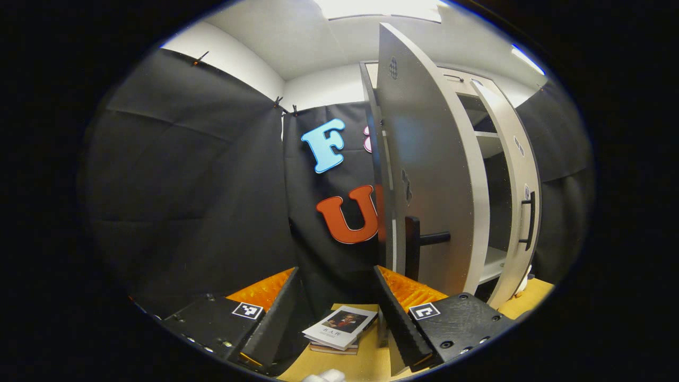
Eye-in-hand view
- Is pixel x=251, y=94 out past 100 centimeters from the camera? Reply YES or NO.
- NO.
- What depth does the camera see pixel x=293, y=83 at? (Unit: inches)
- 53.4 inches.
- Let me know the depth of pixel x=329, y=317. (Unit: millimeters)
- 522 millimeters.
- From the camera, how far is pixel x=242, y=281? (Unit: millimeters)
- 538 millimeters.
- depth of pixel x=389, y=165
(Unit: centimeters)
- 33.5 centimeters.
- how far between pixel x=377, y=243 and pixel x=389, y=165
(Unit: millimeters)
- 671 millimeters.
